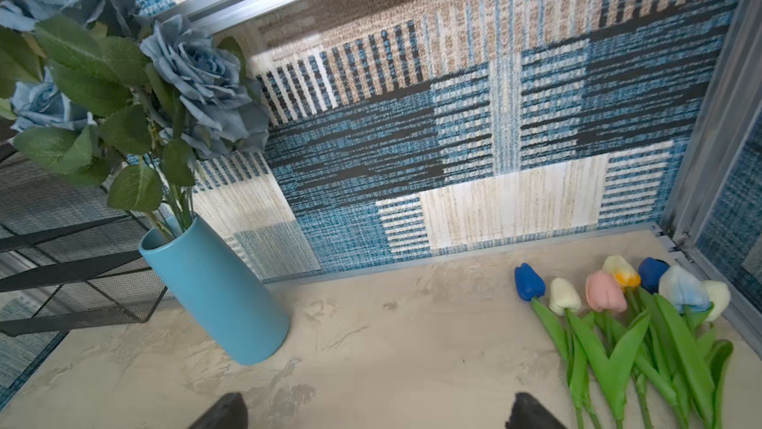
- the cylindrical blue vase at pixel column 217, row 292 overall length: 20.9 cm.
- the beige table at pixel column 371, row 330 depth (from camera): 44.0 cm.
- d(the cylindrical blue vase at pixel column 217, row 292, the dusty-blue roses at pixel column 197, row 69): 23.2 cm.
- camera depth of the cylindrical blue vase at pixel column 217, row 292: 37.3 cm.
- the dusty-blue roses at pixel column 197, row 69 camera depth: 25.5 cm.
